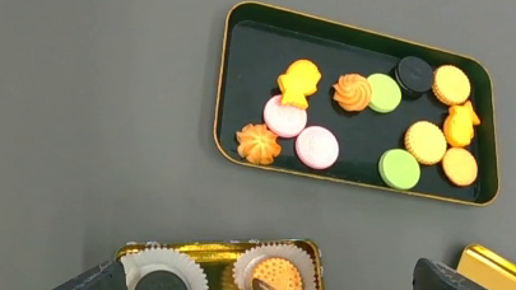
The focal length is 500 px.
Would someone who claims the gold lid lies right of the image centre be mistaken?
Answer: no
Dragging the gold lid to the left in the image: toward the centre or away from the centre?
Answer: toward the centre
